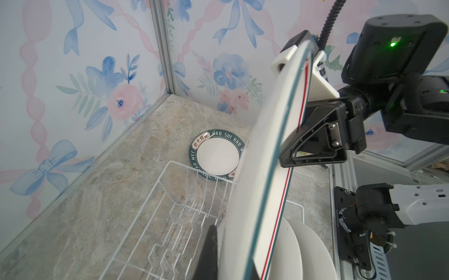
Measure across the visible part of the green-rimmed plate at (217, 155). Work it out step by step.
Actual size ≈ 17.0 cm
Opposite edges: (208, 173), (222, 129)
Size in the image = sqrt((222 - 208)^2 + (173 - 129)^2) = 46 px
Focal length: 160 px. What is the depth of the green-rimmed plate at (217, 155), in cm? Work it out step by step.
Distance from the camera = focal length * actual size / size in the image = 160 * 17.0 / 46 = 59.1 cm
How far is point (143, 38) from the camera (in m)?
0.55
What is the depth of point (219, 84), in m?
0.67
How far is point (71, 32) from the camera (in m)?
0.36
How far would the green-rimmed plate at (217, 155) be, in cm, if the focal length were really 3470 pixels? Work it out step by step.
Distance from the camera = focal length * actual size / size in the image = 3470 * 17.0 / 46 = 1282.4 cm
